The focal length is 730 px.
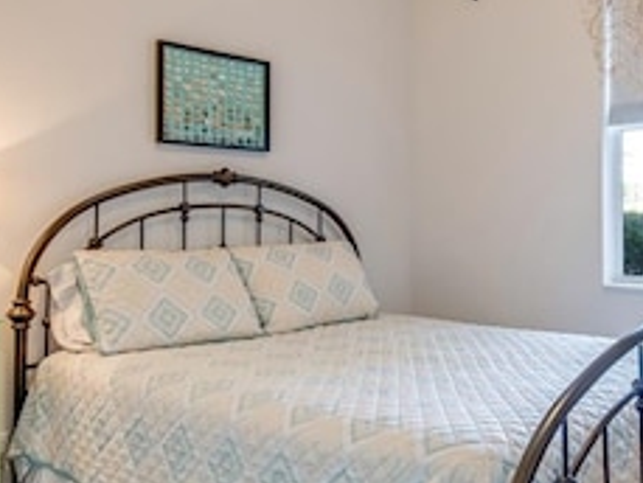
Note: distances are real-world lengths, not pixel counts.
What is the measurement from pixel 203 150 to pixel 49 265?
31.8 inches

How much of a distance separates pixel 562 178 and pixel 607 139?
0.99ft

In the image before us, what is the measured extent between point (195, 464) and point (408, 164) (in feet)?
8.35

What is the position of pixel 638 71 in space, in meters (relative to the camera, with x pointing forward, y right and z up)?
(3.10, 1.45, 0.79)

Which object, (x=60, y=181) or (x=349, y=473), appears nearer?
(x=349, y=473)

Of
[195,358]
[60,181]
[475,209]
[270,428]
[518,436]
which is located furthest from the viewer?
[475,209]

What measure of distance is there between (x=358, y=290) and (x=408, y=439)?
6.23 ft

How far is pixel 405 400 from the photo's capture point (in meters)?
1.93

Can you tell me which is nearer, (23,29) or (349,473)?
(349,473)

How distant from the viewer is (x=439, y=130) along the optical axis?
4.11 metres

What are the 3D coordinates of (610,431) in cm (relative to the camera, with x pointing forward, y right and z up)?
(172, 73, -48)

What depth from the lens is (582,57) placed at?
10.9 ft

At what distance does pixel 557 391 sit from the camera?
1932 millimetres

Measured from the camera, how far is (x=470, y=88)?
3912 mm

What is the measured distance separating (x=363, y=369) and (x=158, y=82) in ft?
5.51

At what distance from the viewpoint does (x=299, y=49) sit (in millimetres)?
3840

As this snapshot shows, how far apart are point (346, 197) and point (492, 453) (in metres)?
2.67

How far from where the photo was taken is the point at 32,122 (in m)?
3.15

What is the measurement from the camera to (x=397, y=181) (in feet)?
14.0

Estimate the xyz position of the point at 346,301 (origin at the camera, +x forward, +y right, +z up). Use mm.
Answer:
(3435, 151, -275)

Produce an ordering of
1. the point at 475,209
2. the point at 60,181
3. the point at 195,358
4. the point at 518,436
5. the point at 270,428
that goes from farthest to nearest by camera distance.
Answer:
the point at 475,209 → the point at 60,181 → the point at 195,358 → the point at 270,428 → the point at 518,436

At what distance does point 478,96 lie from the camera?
12.7 feet
